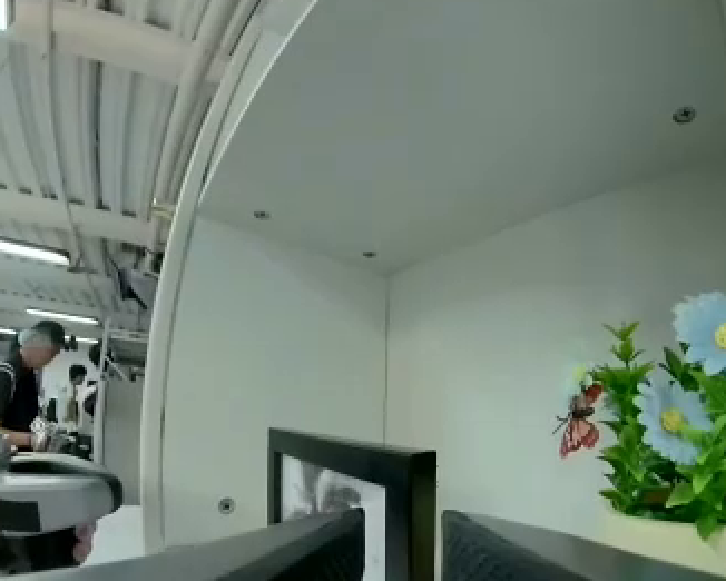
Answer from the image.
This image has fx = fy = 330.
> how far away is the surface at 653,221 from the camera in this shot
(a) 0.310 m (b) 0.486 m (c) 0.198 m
(c) 0.198 m
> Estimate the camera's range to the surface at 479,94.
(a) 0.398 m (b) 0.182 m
(b) 0.182 m
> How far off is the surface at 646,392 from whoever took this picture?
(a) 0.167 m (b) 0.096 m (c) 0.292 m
(b) 0.096 m
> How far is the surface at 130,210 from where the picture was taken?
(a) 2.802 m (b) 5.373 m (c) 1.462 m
(a) 2.802 m
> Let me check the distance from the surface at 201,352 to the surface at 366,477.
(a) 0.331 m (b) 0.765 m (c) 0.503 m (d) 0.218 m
(d) 0.218 m
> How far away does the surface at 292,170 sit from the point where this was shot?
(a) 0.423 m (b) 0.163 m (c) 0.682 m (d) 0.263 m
(d) 0.263 m
